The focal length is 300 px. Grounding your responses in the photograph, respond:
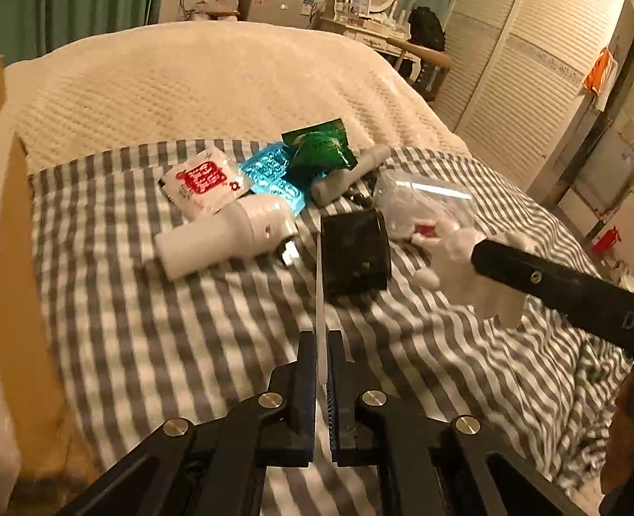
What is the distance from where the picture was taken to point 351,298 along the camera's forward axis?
21.9cm

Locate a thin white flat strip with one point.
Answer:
(320, 299)

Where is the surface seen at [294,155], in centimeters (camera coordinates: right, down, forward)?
(-2.2, -9.9, 28.2)

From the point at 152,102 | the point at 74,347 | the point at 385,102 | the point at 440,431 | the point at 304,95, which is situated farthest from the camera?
the point at 385,102

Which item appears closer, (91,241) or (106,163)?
(91,241)

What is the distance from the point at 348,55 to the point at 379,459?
0.600 m

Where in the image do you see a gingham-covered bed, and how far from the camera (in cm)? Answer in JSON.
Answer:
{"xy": [179, 345], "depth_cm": 16.4}

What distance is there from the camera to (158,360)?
0.154 m

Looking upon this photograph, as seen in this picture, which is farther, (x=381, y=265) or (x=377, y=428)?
(x=381, y=265)

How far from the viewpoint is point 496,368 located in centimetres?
19.2

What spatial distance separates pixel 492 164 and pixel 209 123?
2.254 metres

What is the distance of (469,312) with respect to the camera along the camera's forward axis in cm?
22.9

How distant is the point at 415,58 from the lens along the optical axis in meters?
1.821

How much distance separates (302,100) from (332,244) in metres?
0.236

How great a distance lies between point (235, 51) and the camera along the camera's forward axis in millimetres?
345

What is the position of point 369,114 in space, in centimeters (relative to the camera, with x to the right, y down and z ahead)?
(7.4, -20.2, 39.1)

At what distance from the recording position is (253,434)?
65 mm

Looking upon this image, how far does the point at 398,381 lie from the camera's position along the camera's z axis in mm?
184

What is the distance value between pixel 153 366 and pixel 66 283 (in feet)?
0.304
